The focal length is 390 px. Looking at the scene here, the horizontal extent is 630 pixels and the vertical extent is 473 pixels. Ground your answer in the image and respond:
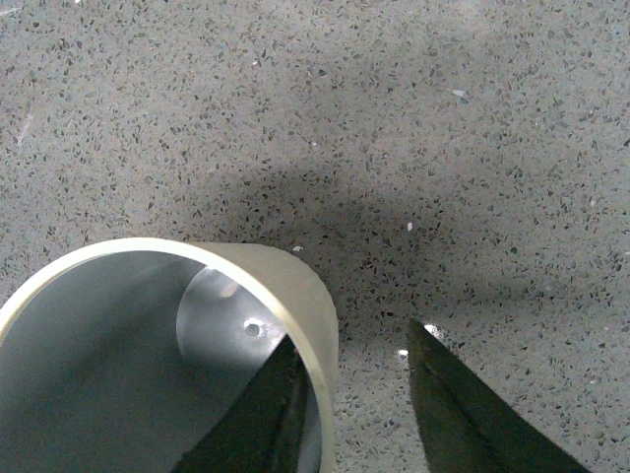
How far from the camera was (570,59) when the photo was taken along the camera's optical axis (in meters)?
0.162

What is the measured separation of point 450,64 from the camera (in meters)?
0.167

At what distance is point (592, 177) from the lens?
0.161m

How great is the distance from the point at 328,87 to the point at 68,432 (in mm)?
154

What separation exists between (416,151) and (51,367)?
148 mm

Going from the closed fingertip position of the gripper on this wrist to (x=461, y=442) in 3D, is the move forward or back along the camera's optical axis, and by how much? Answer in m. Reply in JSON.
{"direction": "back", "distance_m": 0.031}

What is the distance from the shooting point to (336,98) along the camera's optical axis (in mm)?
171

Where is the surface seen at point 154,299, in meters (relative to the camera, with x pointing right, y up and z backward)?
(-0.062, -0.022, -0.150)

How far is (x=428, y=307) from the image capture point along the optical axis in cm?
16.8

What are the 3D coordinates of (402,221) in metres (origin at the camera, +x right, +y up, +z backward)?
(0.037, 0.009, -0.169)

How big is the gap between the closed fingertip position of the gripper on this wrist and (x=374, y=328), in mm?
73

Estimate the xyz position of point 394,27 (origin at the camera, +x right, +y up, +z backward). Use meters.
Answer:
(0.034, 0.093, -0.169)

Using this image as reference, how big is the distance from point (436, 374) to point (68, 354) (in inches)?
3.73

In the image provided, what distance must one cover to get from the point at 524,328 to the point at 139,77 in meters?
0.204

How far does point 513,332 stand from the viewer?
16.4cm

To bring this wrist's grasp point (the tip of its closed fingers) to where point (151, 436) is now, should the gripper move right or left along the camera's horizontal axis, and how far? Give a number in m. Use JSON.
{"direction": "left", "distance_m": 0.062}

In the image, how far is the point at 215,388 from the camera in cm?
17.4

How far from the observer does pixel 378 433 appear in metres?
0.170

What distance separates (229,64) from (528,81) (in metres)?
0.129

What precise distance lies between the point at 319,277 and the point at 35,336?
105mm

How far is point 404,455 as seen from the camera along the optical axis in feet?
0.553

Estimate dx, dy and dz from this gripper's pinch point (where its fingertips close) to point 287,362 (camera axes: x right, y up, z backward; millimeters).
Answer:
(-14, -2, 20)
